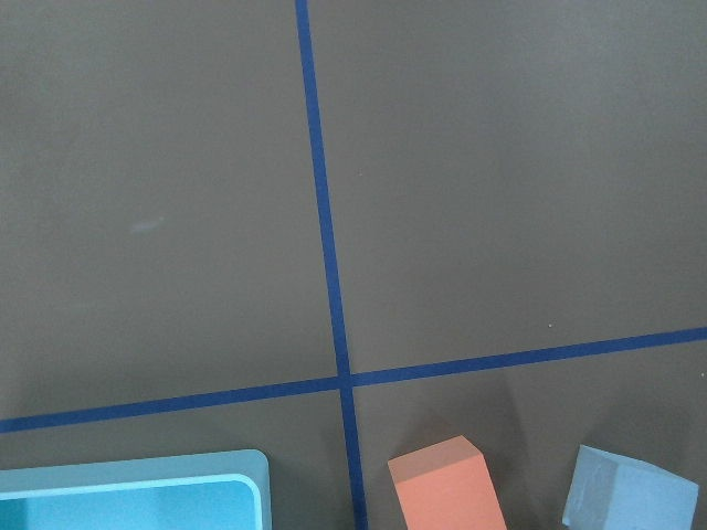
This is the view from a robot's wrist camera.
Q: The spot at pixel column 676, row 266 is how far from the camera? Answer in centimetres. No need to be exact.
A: Somewhere near 44 centimetres.
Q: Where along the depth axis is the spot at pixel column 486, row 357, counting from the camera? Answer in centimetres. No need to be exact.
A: That's 42 centimetres.
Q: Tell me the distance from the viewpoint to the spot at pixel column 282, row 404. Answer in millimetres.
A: About 404 millimetres from the camera.
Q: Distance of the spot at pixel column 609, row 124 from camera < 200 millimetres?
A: No.
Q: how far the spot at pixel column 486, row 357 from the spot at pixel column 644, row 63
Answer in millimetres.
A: The distance is about 298 millimetres.
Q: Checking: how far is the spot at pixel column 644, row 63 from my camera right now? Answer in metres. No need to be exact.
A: I'd say 0.45 metres.
